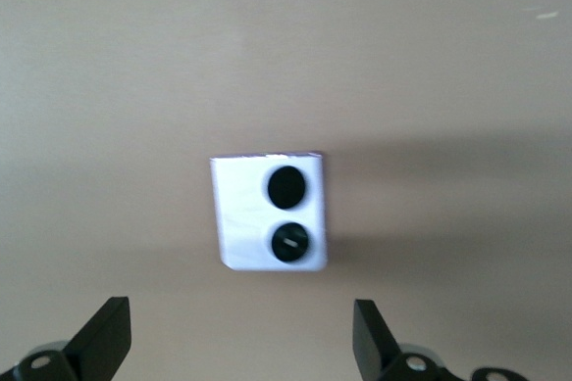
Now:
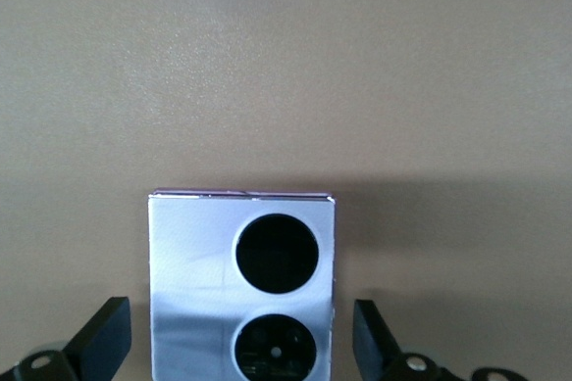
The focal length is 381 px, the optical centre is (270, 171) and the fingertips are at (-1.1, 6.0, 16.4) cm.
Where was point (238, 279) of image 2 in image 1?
[267, 204]
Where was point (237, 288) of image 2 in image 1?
[267, 209]
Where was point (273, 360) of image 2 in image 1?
[291, 247]
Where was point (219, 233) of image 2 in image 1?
[253, 179]
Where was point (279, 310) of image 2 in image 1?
[291, 219]
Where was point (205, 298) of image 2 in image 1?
[249, 215]
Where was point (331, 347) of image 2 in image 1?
[324, 239]
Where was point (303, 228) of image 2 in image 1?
[302, 173]
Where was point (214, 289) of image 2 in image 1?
[253, 210]
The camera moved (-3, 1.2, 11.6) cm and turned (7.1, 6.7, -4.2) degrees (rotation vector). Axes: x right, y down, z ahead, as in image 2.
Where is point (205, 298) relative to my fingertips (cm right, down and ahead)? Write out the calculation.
Same point in image 1: (249, 215)
Lens distortion: small
Corrected for the turn = (249, 215) rotated by (-7.1, -6.7, 4.2) degrees = (198, 261)
Parallax in y = 261 - 298 = -37 px
Pixels from centre = 261 - 171 = 90 px
Depth = (focal length * move down - pixels from centre * move ahead) / parallax = (381 * 1.2 - 90 * 11.6) / (-37) = (457.2 - 1044) / (-37) = -586.8 / (-37) = 15.9 cm
Right of the camera = (x - centre x) * depth / focal length = (205 - 270) * 15.9 / 381 = -2.7 cm
Down from the camera = (y - centre y) * depth / focal length = (298 - 171) * 15.9 / 381 = 5.3 cm
From the fingertips = (right, down, depth) - fingertips = (-2.7, 5.3, 15.9) - (-1.1, 6.0, 16.4) = (-1.6, -0.7, -0.5) cm
Between the fingers? yes
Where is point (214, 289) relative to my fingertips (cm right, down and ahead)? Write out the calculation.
Same point in image 1: (253, 210)
Lens distortion: small
Corrected for the turn = (253, 210) rotated by (-7.1, -6.7, 4.2) degrees = (202, 256)
Parallax in y = 256 - 289 = -33 px
Pixels from centre = 256 - 171 = 85 px
Depth = (focal length * move down - pixels from centre * move ahead) / parallax = (381 * 1.2 - 85 * 11.6) / (-33) = (457.2 - 986) / (-33) = -528.8 / (-33) = 16.0 cm
Right of the camera = (x - centre x) * depth / focal length = (214 - 270) * 16.0 / 381 = -2.4 cm
Down from the camera = (y - centre y) * depth / focal length = (289 - 171) * 16.0 / 381 = 5.0 cm
From the fingertips = (right, down, depth) - fingertips = (-2.4, 5.0, 16.0) - (-1.1, 6.0, 16.4) = (-1.3, -1.0, -0.4) cm
Between the fingers? maybe
